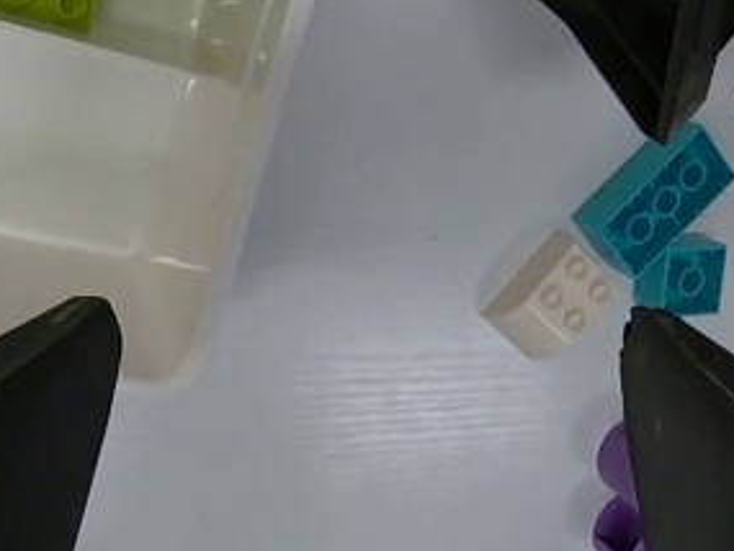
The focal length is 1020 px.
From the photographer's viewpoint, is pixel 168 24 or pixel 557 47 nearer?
pixel 168 24

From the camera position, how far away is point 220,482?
1.355 ft

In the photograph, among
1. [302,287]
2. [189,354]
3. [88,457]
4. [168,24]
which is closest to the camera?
[88,457]

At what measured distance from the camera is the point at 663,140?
28.0 cm

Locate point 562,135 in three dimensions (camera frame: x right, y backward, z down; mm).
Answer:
(82, -418, -59)

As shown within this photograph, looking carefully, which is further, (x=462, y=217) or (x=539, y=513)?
(x=539, y=513)

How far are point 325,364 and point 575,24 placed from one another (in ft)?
0.584

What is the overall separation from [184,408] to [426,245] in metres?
0.115

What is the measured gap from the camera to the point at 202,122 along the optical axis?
333 mm

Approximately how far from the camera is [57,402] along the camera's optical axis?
0.128 meters

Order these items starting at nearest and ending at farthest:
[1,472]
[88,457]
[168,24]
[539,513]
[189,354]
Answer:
1. [1,472]
2. [88,457]
3. [189,354]
4. [168,24]
5. [539,513]

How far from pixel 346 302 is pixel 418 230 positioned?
0.041 meters

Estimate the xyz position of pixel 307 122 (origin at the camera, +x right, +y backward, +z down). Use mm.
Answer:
(-22, -382, -58)

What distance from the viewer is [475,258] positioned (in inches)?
16.60

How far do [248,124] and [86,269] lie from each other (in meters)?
0.105

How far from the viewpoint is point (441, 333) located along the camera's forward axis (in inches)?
16.80

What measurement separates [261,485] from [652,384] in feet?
1.022

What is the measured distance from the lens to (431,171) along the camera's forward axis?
404 mm

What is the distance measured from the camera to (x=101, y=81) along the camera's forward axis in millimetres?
351

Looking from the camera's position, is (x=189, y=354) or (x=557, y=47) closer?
(x=189, y=354)

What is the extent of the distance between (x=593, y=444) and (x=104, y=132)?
0.856ft

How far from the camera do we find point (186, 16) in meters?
0.352

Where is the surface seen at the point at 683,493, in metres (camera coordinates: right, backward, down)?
(0.036, -0.114, 0.024)
